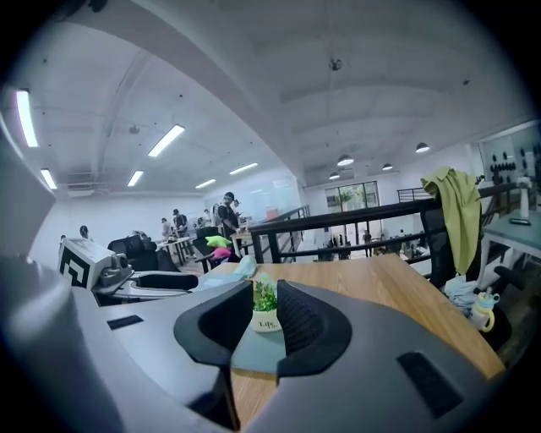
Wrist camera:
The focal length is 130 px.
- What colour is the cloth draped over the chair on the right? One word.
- Green
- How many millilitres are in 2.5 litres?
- 2500 ml
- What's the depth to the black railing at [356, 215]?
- 0.68 metres
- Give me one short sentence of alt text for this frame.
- A wrist-camera view of a gripper around a small potted plant on a wooden table in a busy open office.
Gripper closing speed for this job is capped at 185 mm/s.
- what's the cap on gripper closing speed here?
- 185 mm/s
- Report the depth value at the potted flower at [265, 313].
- 0.31 metres
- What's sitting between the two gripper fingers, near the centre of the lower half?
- a small potted plant
